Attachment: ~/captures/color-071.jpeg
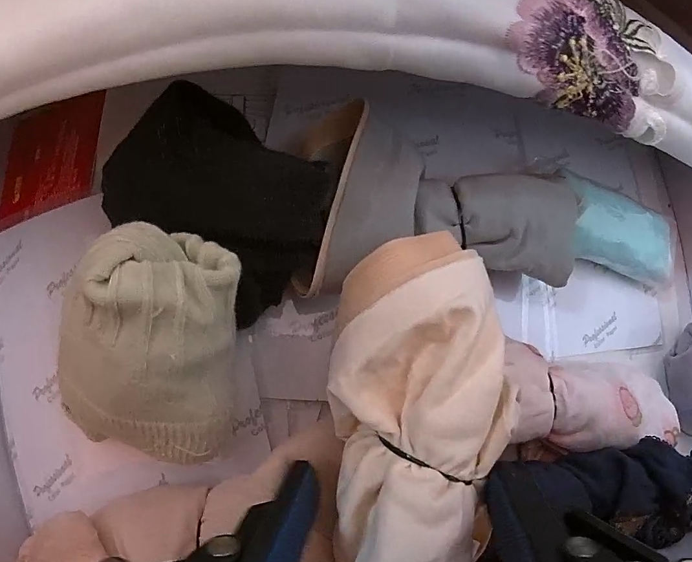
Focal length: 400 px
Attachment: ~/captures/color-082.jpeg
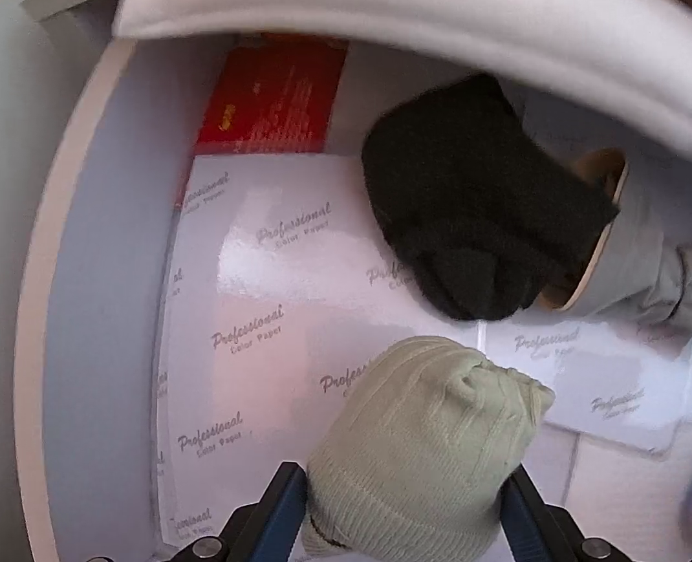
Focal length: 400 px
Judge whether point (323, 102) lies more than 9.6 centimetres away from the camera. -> yep
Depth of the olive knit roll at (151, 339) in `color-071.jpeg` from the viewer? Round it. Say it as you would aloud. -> eleven centimetres
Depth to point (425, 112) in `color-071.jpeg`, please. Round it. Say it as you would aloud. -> twenty-two centimetres
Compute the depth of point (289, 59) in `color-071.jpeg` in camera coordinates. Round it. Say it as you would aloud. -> ten centimetres
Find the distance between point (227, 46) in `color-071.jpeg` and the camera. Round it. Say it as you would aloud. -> nine centimetres
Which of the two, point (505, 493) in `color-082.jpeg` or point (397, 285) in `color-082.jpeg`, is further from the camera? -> point (397, 285) in `color-082.jpeg`
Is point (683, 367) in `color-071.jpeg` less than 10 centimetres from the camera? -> nope
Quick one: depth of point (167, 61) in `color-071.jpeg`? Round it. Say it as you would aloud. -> nine centimetres
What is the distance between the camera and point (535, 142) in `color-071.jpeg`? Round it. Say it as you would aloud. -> twenty-four centimetres
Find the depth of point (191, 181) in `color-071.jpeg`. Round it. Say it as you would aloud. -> fourteen centimetres
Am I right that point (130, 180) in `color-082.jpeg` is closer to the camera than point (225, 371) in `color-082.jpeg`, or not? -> yep
